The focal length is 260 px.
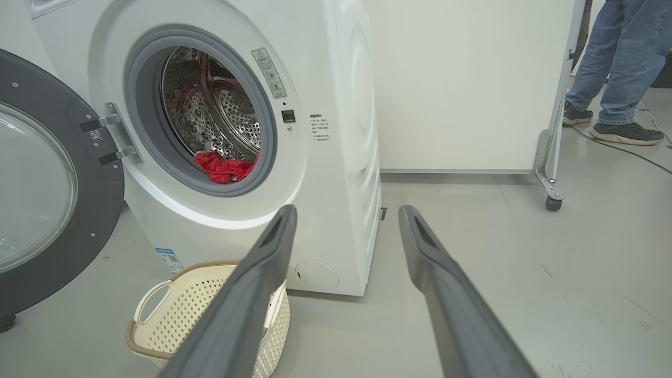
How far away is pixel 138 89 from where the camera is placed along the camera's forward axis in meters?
0.524

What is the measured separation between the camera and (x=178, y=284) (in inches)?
23.67

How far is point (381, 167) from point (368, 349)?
74.9 centimetres

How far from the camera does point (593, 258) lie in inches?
26.18

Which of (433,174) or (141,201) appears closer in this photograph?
(141,201)

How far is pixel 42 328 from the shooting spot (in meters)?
0.690

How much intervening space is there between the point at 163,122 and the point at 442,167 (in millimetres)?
950

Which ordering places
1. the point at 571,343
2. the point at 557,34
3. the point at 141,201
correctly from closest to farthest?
the point at 571,343 < the point at 141,201 < the point at 557,34

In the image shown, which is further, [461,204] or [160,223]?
[461,204]

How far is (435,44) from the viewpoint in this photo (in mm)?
882

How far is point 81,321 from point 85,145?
57.4cm

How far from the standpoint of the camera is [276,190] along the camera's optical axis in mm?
545

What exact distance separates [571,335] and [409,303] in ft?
1.094

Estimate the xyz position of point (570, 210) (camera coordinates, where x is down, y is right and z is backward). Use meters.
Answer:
(0.071, 0.791, -0.857)

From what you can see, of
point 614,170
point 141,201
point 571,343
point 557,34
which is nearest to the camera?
point 571,343

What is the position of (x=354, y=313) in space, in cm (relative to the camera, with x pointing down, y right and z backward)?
(30.6, 4.3, -61.9)

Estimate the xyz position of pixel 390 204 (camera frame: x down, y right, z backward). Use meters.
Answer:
(0.062, 0.212, -1.036)

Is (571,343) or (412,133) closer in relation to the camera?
(571,343)

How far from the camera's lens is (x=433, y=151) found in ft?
3.423

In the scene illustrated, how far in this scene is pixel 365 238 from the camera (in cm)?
65.1

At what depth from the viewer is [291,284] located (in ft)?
2.155

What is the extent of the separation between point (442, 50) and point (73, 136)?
1004 mm

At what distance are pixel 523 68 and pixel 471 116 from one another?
0.658 ft
